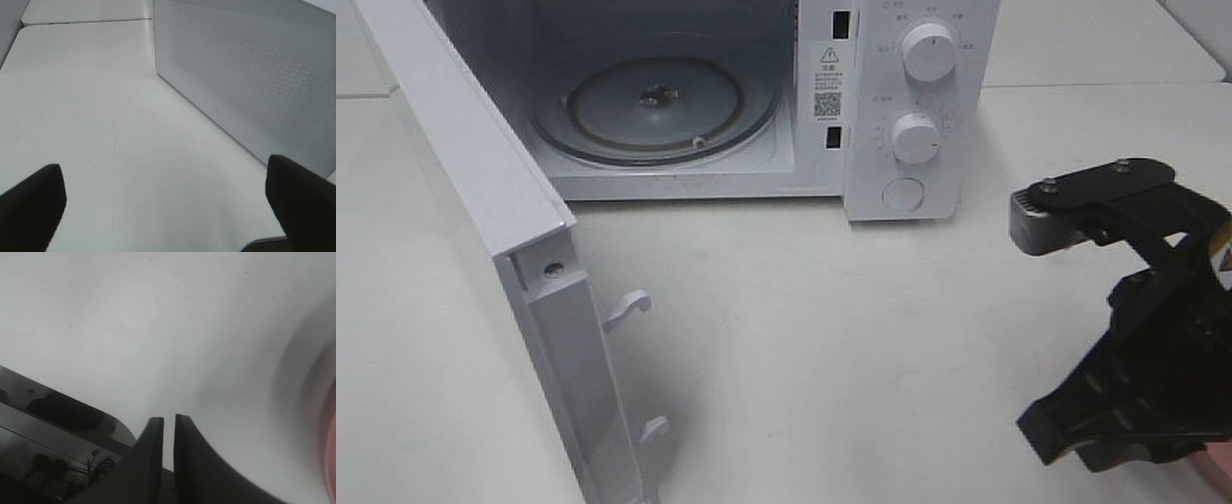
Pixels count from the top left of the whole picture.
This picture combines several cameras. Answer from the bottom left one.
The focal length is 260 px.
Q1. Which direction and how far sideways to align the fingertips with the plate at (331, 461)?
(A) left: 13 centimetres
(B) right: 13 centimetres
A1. (B) right: 13 centimetres

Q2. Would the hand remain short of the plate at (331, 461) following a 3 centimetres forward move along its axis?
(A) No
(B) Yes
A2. (B) Yes

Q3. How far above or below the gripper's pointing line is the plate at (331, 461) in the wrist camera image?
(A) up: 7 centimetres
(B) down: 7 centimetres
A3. (B) down: 7 centimetres

